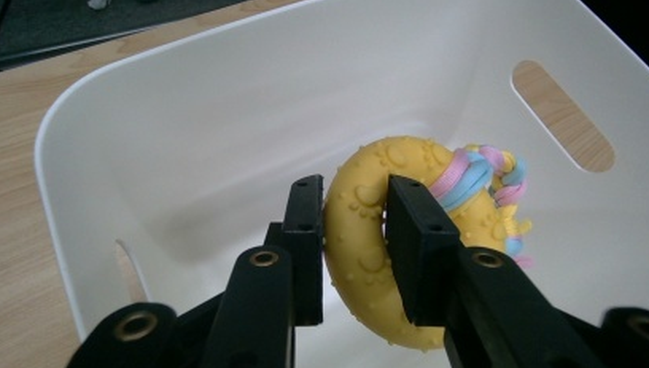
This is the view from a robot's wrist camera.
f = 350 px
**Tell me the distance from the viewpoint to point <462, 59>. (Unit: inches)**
9.7

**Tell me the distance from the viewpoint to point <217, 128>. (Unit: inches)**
7.4

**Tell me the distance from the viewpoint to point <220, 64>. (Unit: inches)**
6.1

